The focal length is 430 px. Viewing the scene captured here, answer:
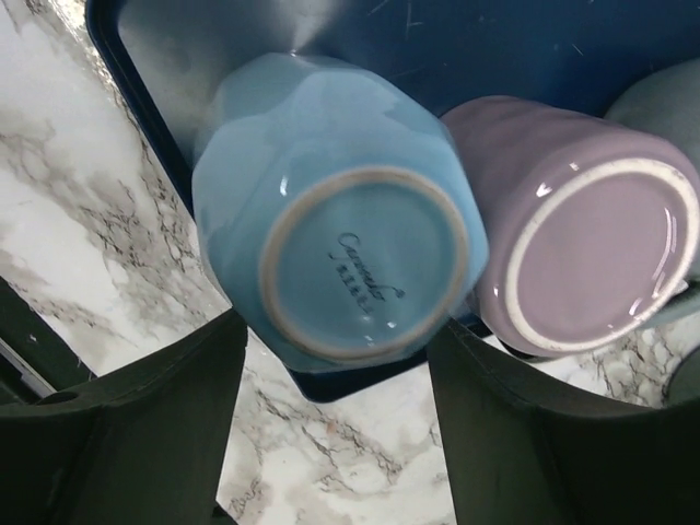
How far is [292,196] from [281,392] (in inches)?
7.50

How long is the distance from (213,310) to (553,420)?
0.618ft

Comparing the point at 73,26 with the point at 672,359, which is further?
the point at 672,359

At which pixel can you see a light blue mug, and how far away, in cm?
(351, 242), 9.0 cm

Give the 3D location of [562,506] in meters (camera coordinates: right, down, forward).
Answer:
(0.029, 0.033, 0.059)

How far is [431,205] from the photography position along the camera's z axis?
0.089 m

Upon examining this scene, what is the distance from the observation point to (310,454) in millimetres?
276

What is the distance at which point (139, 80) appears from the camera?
165 millimetres

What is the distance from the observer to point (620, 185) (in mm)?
129

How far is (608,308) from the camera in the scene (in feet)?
0.494

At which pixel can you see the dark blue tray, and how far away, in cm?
(361, 383), 24.6 cm

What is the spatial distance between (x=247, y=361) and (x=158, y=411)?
15.5cm

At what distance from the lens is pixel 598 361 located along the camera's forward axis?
28.9 cm

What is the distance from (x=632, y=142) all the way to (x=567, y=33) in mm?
92

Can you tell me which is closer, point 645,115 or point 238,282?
point 238,282

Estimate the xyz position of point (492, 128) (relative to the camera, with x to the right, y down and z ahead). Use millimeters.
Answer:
(52, -52, 158)

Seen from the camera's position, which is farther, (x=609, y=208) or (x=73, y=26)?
(x=73, y=26)

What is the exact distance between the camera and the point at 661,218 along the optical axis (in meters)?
0.137

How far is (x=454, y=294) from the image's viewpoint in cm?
10.3

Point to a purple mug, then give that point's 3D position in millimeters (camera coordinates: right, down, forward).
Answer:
(585, 246), at (75, -7, 138)
